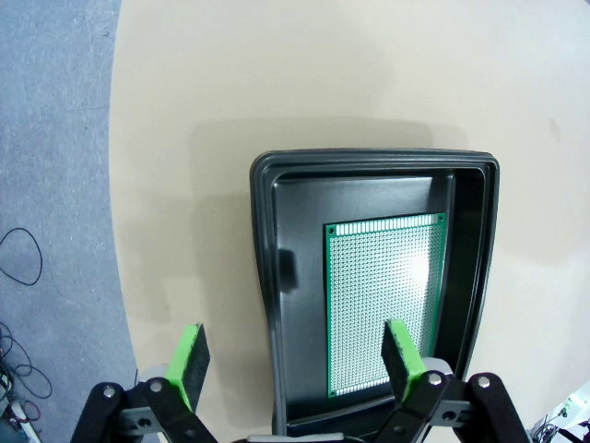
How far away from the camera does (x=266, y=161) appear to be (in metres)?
0.132

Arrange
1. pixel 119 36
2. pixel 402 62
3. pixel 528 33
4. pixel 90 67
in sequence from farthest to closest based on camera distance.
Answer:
pixel 90 67 > pixel 528 33 > pixel 402 62 > pixel 119 36

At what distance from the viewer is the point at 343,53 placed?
16.0cm

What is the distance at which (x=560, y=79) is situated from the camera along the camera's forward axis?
212 millimetres

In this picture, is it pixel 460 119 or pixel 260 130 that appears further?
pixel 460 119

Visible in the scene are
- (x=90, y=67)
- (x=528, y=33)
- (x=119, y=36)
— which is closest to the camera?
(x=119, y=36)

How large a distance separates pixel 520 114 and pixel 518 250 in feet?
0.357

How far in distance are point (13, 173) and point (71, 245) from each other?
312mm

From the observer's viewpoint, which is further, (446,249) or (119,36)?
(446,249)

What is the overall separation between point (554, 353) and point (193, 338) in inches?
16.41

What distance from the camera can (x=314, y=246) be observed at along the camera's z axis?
0.177m

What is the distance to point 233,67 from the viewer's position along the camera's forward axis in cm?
14.8

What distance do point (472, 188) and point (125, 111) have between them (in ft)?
0.630

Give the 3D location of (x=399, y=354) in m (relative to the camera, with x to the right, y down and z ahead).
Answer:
(0.037, 0.045, 0.108)

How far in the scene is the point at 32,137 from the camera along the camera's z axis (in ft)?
2.515

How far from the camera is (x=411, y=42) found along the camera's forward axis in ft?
0.553

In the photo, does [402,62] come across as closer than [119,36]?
No

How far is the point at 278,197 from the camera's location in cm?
16.5

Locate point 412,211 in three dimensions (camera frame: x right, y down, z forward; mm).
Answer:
(70, -9, 189)

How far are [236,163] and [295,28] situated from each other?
0.077m

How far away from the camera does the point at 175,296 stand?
165 millimetres

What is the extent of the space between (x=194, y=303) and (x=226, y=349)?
0.113ft

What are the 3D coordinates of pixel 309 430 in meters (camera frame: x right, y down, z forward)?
(0.010, 0.140, 0.200)
